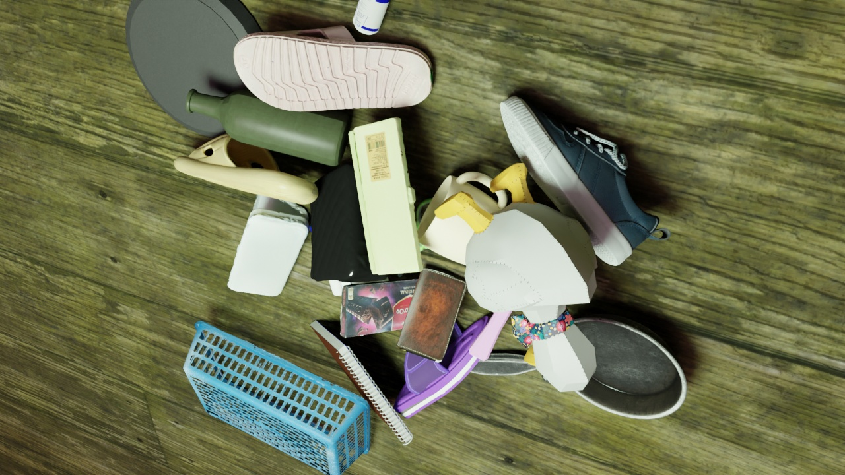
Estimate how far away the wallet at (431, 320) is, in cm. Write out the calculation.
Opposite edges: (445, 273), (418, 355)
Actual size across the line of sight ≈ 12.5 cm
Size in pixels = √((445 - 418)² + (355 - 273)²) = 86 px
Focal length ≈ 610 px
Distance = focal length · actual size / size in pixels = 610 · 12.5 / 86 = 88.7 cm
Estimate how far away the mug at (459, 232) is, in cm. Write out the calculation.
Opposite edges: (487, 175), (433, 252)
Actual size across the line of sight ≈ 12.0 cm
Size in pixels = √((487 - 433)² + (252 - 175)²) = 94 px
Distance = focal length · actual size / size in pixels = 610 · 12.0 / 94 = 77.9 cm
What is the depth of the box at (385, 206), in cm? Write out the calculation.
Opposite edges: (374, 122), (399, 274)
Actual size across the line of sight ≈ 19.5 cm
Size in pixels = √((399 - 374)² + (274 - 122)²) = 154 px
Distance = focal length · actual size / size in pixels = 610 · 19.5 / 154 = 77.2 cm
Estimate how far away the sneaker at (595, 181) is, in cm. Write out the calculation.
Opposite edges: (510, 96), (636, 248)
Actual size across the line of sight ≈ 22.3 cm
Size in pixels = √((636 - 510)² + (248 - 96)²) = 197 px
Distance = focal length · actual size / size in pixels = 610 · 22.3 / 197 = 69.1 cm
